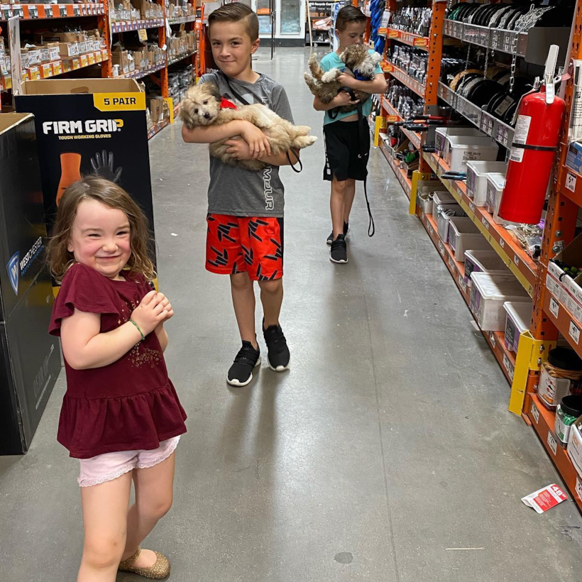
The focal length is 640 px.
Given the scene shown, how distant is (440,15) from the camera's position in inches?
172

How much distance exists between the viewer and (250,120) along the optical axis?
224 cm

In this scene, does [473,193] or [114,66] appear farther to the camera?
[114,66]

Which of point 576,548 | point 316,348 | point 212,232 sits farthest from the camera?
point 316,348

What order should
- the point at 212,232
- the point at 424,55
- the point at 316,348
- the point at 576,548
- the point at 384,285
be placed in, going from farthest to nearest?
the point at 424,55 > the point at 384,285 > the point at 316,348 > the point at 212,232 > the point at 576,548

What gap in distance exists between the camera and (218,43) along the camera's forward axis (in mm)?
2164

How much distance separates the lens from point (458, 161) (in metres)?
3.72

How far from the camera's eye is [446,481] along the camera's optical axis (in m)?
2.13

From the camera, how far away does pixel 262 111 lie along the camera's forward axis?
2.26m

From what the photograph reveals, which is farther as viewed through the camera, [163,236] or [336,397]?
[163,236]

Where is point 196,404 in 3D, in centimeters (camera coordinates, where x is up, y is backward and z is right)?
(-45, -253, -38)

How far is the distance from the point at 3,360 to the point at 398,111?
16.6ft

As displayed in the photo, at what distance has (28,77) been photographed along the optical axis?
13.2 feet

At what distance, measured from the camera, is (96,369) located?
1337mm

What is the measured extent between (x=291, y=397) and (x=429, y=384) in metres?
0.59

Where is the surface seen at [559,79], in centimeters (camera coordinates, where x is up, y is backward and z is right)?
(69, -210, 88)

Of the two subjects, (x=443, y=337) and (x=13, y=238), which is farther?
(x=443, y=337)

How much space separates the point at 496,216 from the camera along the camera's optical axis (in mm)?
2954

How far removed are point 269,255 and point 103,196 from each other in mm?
1175

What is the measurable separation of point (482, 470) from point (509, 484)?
96mm

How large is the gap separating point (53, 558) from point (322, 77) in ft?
9.14

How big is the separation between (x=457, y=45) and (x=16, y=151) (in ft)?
12.5

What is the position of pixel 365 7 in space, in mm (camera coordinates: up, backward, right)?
(3841, -8586, 1003)
